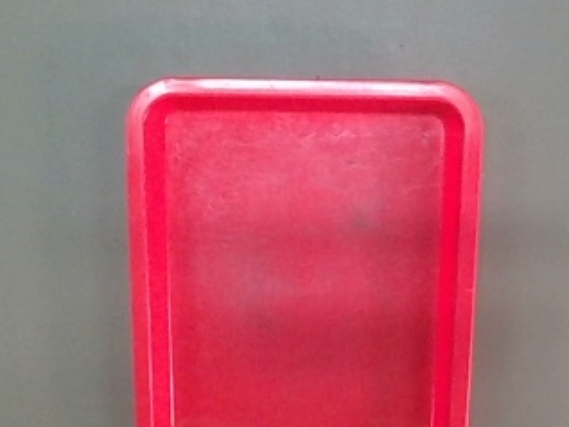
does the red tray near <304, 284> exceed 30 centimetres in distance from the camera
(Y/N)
Y.

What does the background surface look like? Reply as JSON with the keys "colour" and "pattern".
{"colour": "grey", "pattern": "plain"}

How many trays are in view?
One

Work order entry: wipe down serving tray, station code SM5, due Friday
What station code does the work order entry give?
SM5

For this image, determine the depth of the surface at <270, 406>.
57.7 centimetres.

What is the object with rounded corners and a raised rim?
A red tray

